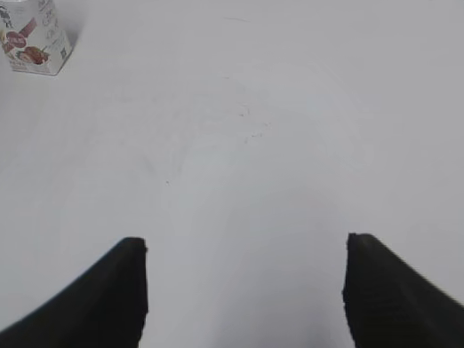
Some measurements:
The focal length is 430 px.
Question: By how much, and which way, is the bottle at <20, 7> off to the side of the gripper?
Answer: 210 millimetres left

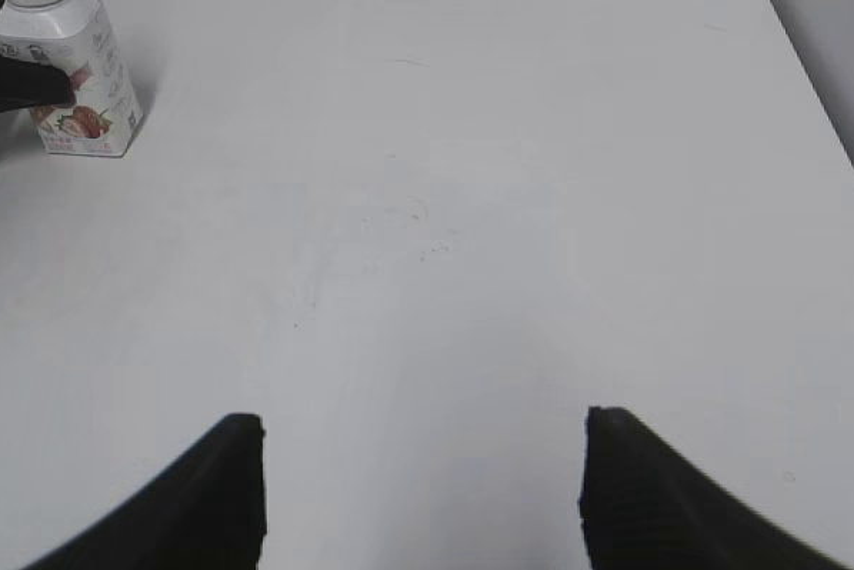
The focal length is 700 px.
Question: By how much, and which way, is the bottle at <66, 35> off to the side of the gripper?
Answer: 205 millimetres left

